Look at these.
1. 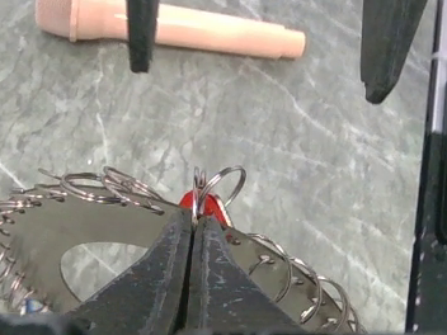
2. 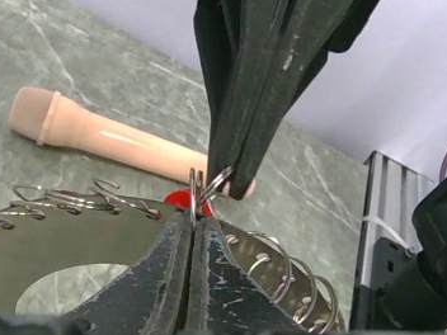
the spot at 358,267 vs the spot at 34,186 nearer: The spot at 34,186
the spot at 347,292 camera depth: 515 mm
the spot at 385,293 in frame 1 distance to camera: 391 mm
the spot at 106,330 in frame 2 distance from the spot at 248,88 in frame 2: 93 mm
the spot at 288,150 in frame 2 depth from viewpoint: 664 mm
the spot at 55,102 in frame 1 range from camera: 431 mm
